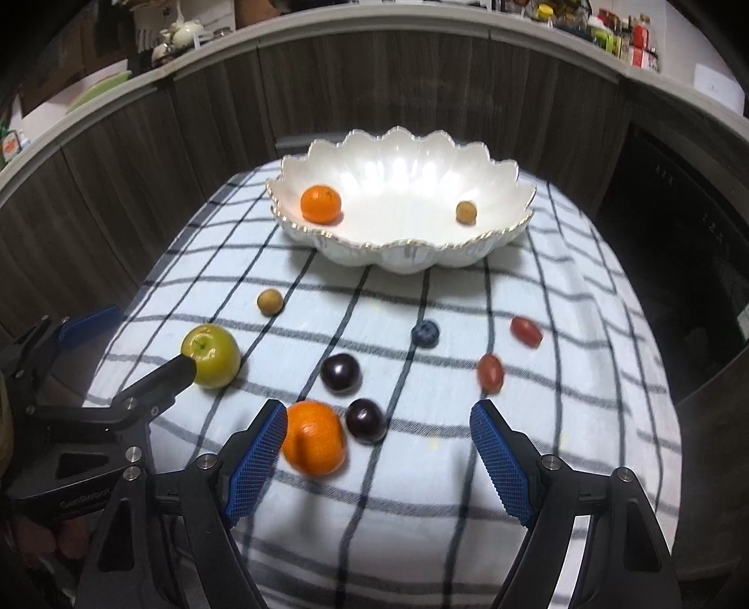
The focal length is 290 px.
in this photo, which way does the blueberry have to slide to end up at the green apple: right or left?
(A) left (B) right
Answer: A
In the wrist camera image, does the white scalloped bowl at (327, 244) need to be moved right or left to be at the green apple?
(A) left (B) right
Answer: A
Should the white scalloped bowl at (327, 244) go down or up in the frame in order to reach the green apple?
(A) up (B) down
Answer: B
From the camera's view, compared with the blueberry, is the small brown fruit at (270, 301) right or left?
(A) right (B) left
Answer: B
